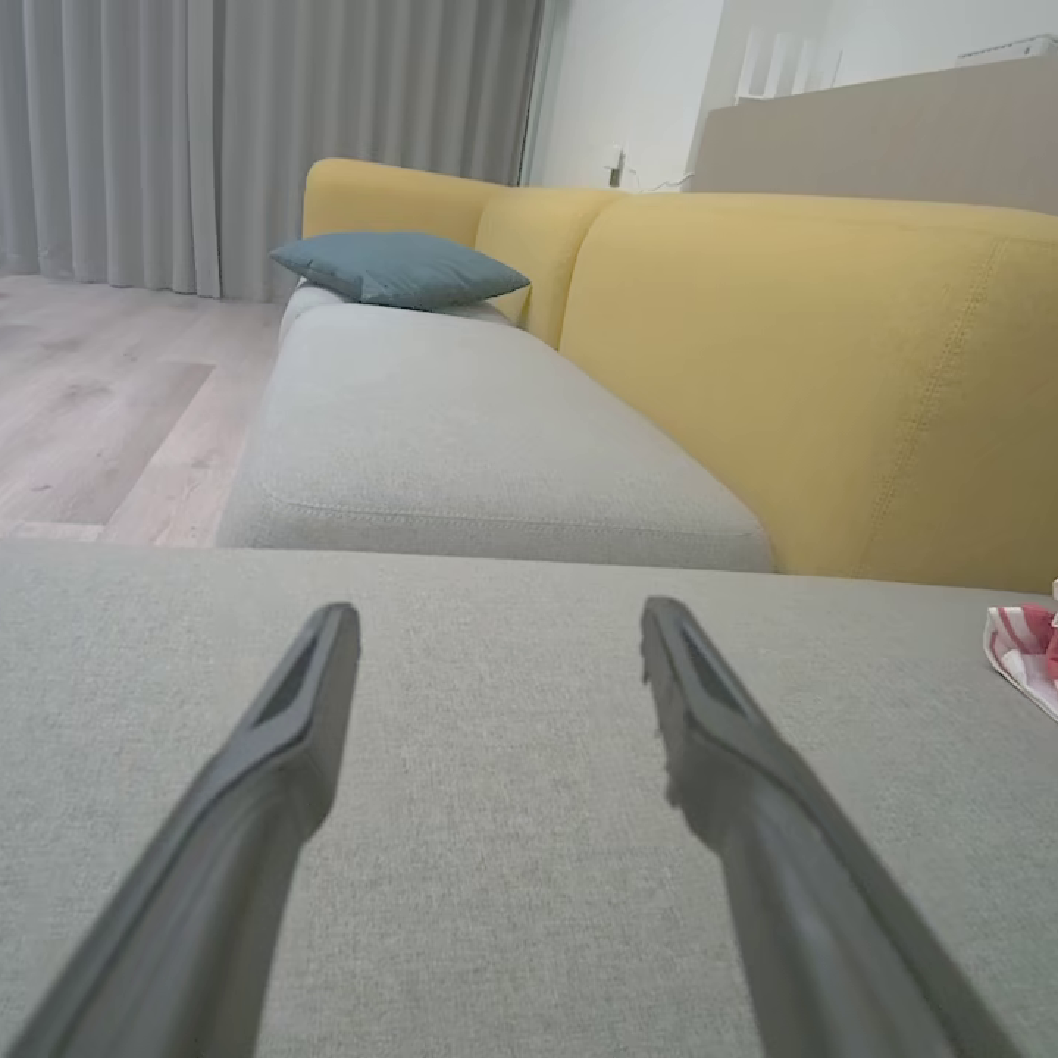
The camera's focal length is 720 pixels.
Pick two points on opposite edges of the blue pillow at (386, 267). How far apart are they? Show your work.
Actual size ≈ 66.2 cm
Edge pixels: (271, 253), (527, 284)
Apparent size = √((527 - 271)² + (284 - 253)²) = 258 px
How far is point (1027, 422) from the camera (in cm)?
66.3
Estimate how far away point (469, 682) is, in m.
0.355
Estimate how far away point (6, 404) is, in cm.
169.6
